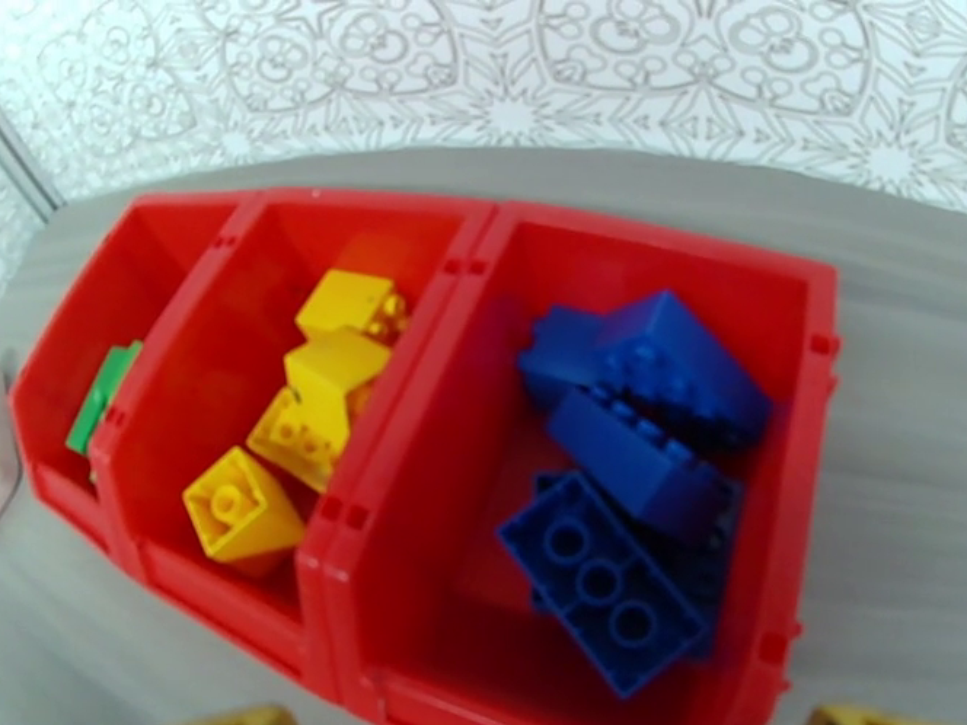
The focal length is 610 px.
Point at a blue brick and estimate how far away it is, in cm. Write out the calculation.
Pixel: (597, 578)
Endpoints: (558, 617), (642, 550)
Size in the image = √((642 − 558)² + (617 − 550)²) = 107 px
Actual size ≈ 3.2 cm
Depth = focal length × actual size ÷ size in the image = 610 × 3.2 ÷ 107 = 18.2 cm
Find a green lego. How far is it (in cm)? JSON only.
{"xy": [117, 361], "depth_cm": 26.6}
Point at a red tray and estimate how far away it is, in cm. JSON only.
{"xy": [399, 616], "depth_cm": 18.3}
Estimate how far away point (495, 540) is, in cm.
23.1
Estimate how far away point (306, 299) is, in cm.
27.4
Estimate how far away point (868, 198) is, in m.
0.295
